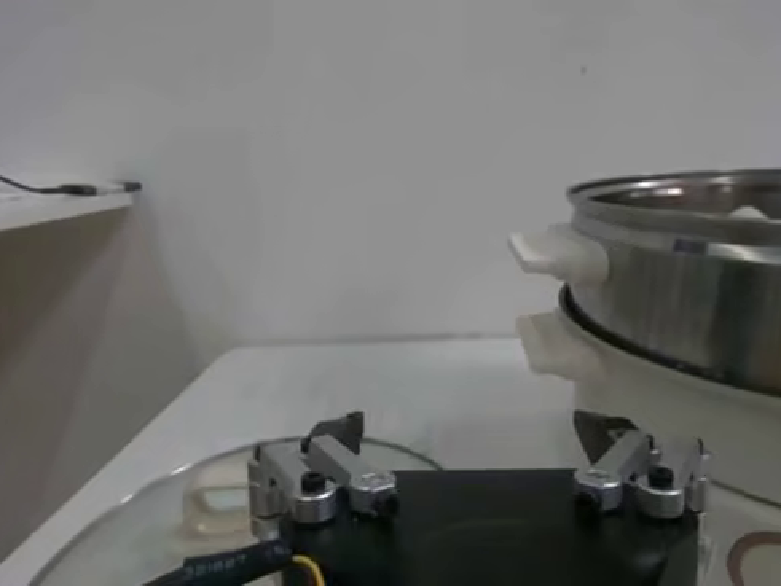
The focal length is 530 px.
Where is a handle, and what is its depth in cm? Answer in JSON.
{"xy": [557, 253], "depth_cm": 28.0}
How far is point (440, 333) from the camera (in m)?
0.690
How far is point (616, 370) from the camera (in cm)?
28.0
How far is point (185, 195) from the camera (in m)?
0.645
